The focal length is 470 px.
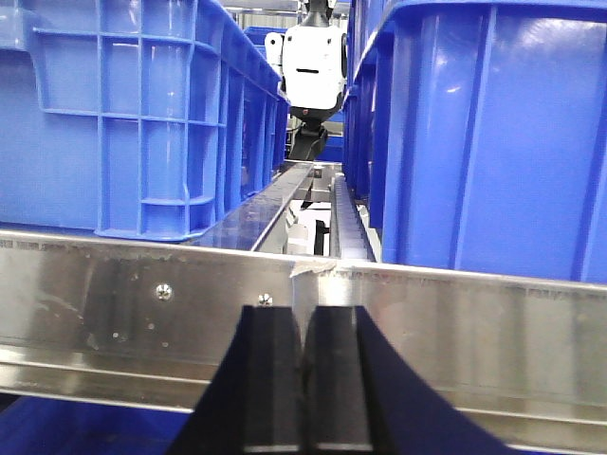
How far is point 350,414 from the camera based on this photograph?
0.251 feet

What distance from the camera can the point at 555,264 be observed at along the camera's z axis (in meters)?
0.26

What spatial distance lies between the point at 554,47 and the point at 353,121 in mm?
503

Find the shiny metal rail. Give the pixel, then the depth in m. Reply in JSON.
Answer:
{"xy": [427, 323], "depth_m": 0.247}

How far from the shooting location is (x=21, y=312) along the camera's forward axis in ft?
0.85

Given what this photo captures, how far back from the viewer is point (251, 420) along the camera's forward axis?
74 mm

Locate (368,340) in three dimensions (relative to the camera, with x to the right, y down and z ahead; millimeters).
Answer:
(13, 27, 96)

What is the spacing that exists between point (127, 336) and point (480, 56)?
23.9 centimetres

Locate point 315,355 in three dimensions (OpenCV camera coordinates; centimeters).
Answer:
(0.2, 2.8, 9.1)

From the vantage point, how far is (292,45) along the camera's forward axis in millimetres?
2488

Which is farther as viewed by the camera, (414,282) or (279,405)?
(414,282)

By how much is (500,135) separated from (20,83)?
29.0 cm

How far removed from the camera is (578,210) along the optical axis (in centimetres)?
24.9

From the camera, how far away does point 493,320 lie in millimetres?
243

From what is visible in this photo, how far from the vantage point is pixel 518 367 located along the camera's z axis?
0.25 metres

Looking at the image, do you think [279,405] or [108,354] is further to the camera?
[108,354]

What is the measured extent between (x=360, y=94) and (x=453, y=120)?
36.6 centimetres
